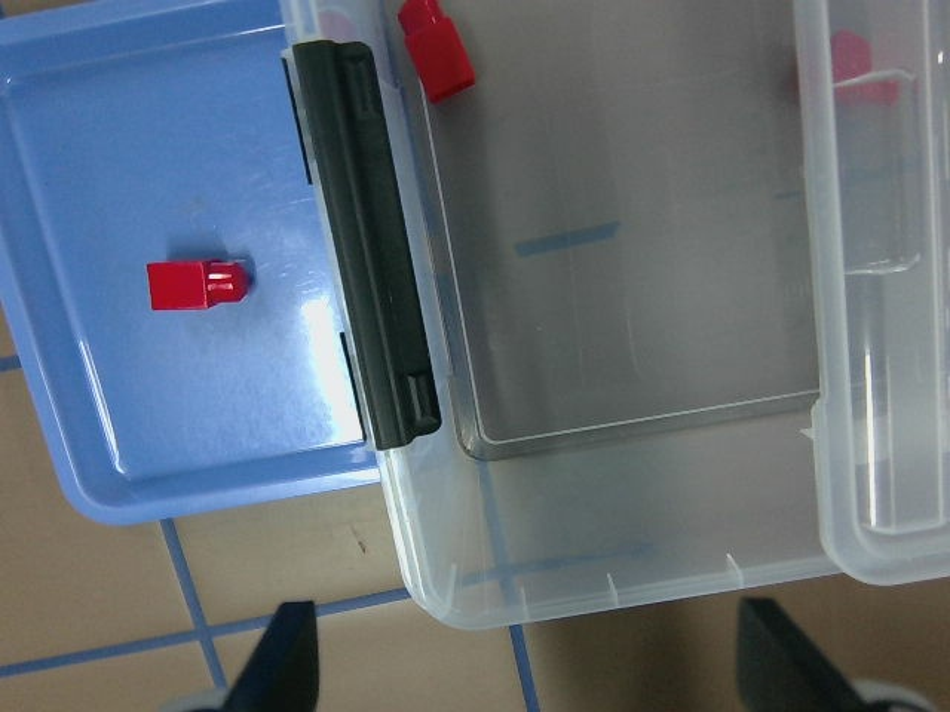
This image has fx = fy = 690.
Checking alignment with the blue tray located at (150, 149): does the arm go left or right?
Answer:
left
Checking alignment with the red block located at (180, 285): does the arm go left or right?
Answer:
left
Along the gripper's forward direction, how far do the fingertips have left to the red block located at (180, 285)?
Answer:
293 mm
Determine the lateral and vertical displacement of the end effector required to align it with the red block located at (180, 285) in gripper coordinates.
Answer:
205 mm to the left, 75 mm up
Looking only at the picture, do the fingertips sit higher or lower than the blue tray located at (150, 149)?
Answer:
lower
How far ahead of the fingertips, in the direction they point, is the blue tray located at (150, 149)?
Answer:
314 mm
